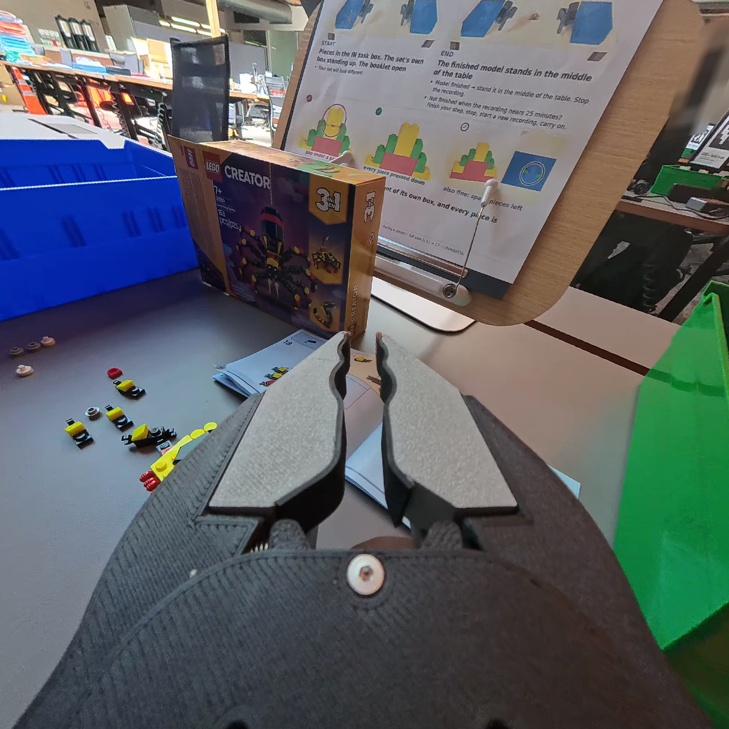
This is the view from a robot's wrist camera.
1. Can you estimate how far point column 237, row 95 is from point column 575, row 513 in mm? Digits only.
5297
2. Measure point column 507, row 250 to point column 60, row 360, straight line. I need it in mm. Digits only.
369
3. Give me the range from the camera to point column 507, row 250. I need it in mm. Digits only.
248
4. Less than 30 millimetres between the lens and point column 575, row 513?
No
